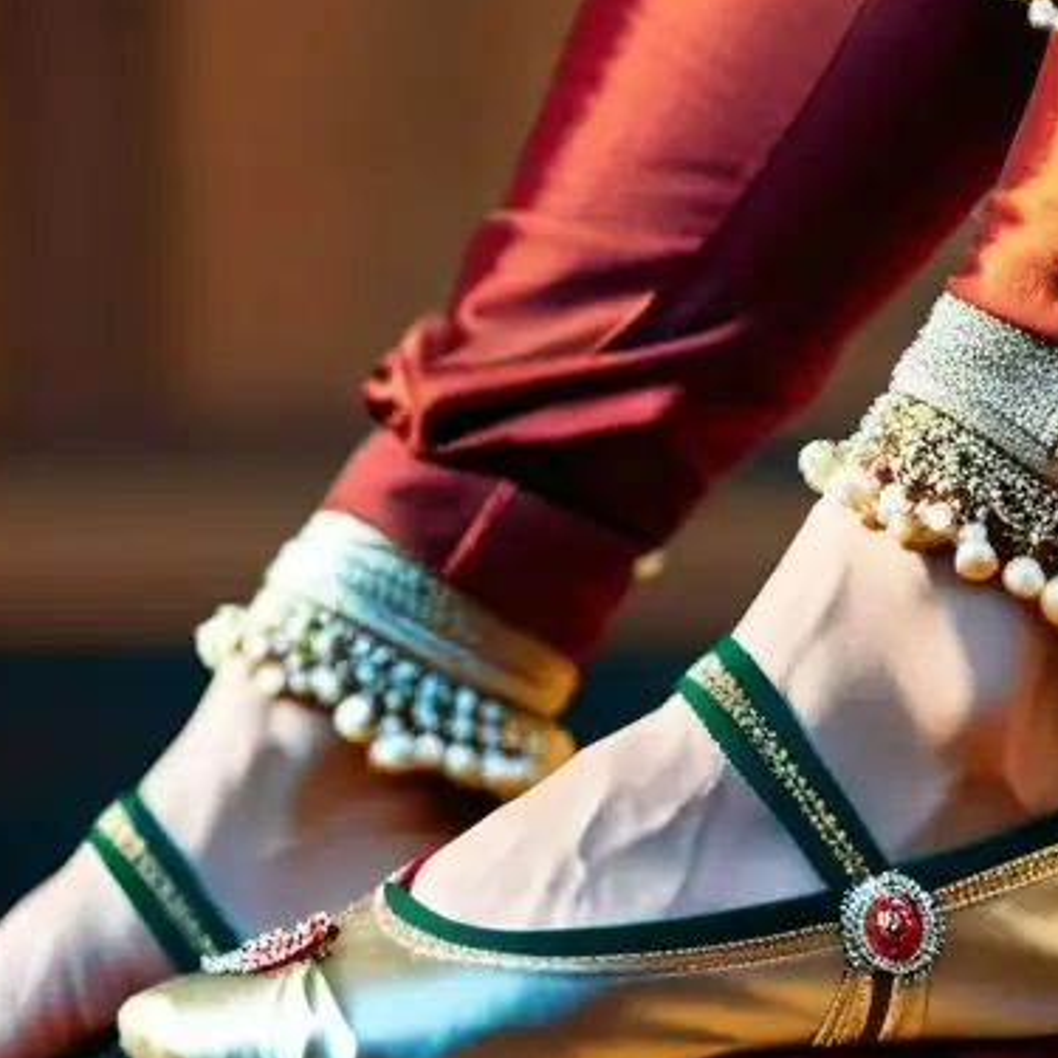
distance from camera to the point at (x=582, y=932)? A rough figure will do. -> Close to 117 centimetres.
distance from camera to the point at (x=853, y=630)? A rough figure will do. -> Close to 117 centimetres.
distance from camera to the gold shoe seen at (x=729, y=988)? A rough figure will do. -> Close to 117 centimetres.
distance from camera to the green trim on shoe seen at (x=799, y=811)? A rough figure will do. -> Close to 117 centimetres.
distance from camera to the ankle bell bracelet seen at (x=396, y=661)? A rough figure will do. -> Close to 127 centimetres.
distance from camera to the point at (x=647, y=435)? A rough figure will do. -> Close to 125 centimetres.
